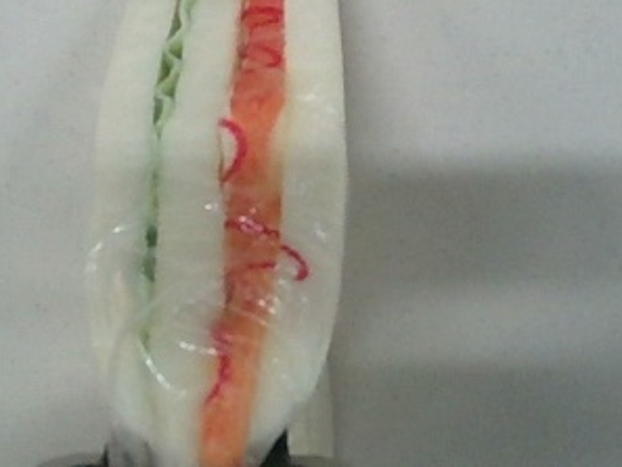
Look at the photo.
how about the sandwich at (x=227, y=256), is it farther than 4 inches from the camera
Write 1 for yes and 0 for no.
1

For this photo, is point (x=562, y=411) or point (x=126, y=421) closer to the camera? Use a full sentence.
Of point (x=562, y=411) and point (x=126, y=421), nearest the camera position is point (x=126, y=421).

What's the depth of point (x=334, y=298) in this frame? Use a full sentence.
Measured from the camera, point (x=334, y=298) is 5.3 inches away.

